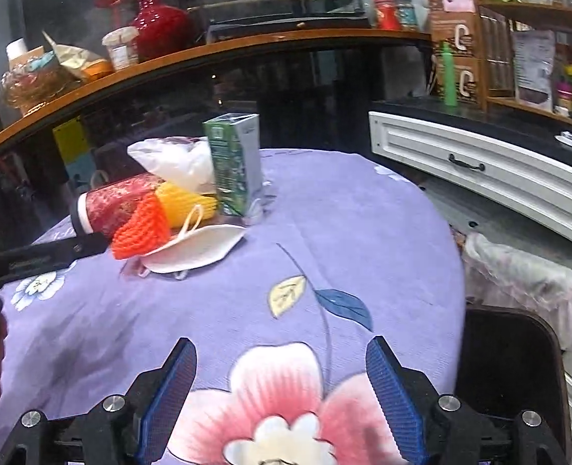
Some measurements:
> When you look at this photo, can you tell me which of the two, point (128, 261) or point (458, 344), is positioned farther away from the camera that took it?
point (128, 261)
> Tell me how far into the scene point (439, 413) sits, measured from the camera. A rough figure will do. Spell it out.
six centimetres
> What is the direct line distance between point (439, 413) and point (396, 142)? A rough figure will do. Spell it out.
ninety-three centimetres
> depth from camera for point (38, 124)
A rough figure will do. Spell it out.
fifty-seven centimetres
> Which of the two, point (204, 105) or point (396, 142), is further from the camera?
point (204, 105)
